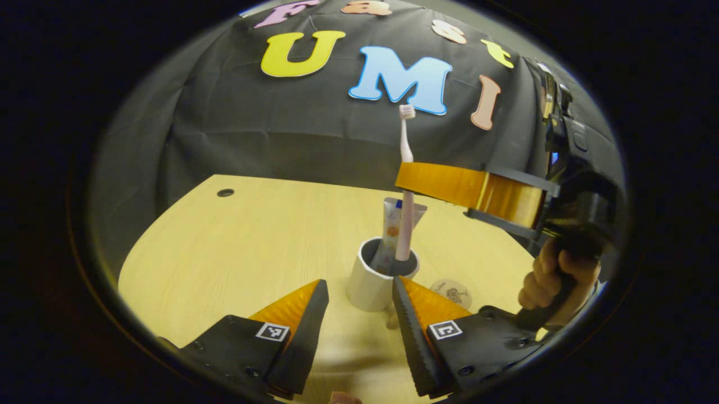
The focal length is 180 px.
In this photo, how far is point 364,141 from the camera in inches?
24.90

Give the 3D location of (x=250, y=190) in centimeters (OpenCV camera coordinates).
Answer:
(-36.3, -6.5, 51.9)

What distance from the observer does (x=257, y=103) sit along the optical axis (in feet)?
1.620

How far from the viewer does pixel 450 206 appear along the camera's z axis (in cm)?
72.1

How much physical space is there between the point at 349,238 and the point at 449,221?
0.389 meters

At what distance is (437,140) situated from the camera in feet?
2.133

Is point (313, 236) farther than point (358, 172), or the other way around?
point (358, 172)

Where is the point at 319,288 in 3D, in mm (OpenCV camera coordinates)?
(-31, 71, 124)

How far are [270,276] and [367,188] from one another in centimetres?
56.6

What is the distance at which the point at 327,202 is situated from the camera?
21.39 inches

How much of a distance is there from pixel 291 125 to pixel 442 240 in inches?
26.63

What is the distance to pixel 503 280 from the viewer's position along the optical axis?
319 mm

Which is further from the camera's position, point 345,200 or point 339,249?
point 345,200

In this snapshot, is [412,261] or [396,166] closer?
[412,261]

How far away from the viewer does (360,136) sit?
0.622 meters

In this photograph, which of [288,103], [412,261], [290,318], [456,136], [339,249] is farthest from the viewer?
[456,136]

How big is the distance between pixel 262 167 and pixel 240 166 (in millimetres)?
108

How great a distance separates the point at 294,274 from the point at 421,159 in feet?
2.175

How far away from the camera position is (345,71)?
470mm

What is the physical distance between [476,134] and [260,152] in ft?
3.069

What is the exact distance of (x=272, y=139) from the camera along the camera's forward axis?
59.1cm

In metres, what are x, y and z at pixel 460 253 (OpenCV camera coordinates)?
(0.272, 0.142, 0.415)

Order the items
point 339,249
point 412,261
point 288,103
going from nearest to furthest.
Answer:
point 412,261 → point 339,249 → point 288,103
